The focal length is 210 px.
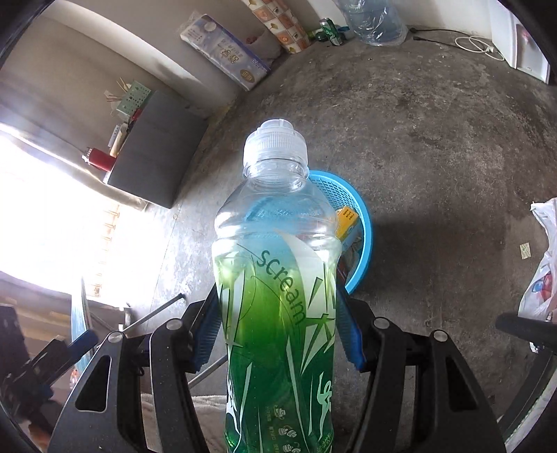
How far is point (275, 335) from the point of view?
75mm

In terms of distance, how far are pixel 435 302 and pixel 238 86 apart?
1.31 m

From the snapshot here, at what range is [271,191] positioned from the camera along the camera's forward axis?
3.73 inches

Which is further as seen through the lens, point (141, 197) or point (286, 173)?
point (141, 197)

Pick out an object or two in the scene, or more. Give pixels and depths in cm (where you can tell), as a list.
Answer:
- plastic bottle [278,278]: 8.0 cm
- basket [362,229]

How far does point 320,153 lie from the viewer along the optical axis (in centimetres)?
62.0

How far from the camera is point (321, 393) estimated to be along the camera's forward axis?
7.3 centimetres

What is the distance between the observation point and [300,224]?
0.284 ft

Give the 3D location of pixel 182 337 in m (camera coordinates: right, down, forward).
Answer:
(-0.035, 0.040, 0.068)

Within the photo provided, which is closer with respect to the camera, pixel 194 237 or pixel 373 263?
pixel 373 263

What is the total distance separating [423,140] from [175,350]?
25.06 inches

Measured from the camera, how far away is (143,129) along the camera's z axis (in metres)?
0.83

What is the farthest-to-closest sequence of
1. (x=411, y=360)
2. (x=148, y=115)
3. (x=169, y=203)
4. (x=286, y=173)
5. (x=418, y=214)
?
(x=169, y=203) > (x=148, y=115) > (x=418, y=214) > (x=286, y=173) > (x=411, y=360)

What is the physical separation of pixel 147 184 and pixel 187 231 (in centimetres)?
35.2

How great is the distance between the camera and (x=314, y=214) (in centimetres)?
9.2

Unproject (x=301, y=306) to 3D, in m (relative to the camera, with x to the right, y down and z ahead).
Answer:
(0.010, 0.030, 0.079)

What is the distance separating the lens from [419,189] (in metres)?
0.42

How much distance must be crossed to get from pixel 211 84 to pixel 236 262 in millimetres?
1208
